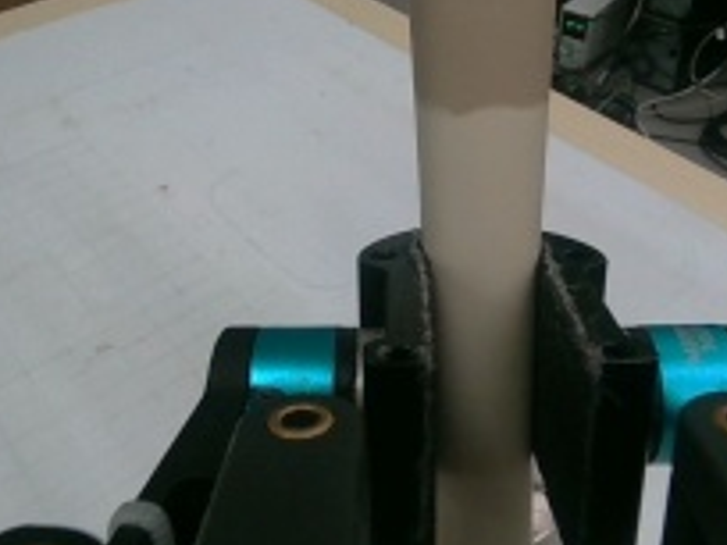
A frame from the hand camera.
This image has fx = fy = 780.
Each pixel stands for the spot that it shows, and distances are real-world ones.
(1) Distance between the spot at column 30, row 293 and the spot at column 208, row 261 please
A rough figure will do.
Solution: 11 cm
(2) camera to the spot at column 208, row 261 distance pls
A rough figure will do.
Solution: 48 cm
(3) For this image, determine the depth of the spot at column 30, row 293. A rough figure will do.
Solution: 47 cm
(4) Which is nearer in depth, the spot at column 404, row 211 or the spot at column 646, row 101?
Solution: The spot at column 404, row 211
(5) Tell me how far it is between the spot at column 137, row 58 and the spot at column 404, row 211. A rough figure will do.
Solution: 31 cm
(6) How far are the spot at column 276, row 443 and the spot at column 646, row 101 from each other? A rough figure will do.
Solution: 185 cm
(7) Am I right that the spot at column 596, row 101 is closer to the camera than the spot at column 276, row 443, or not? Answer yes or no.
Solution: No
(8) Give the depth of the spot at column 137, row 58 relative to the camera. A rough figure will do.
Solution: 68 cm
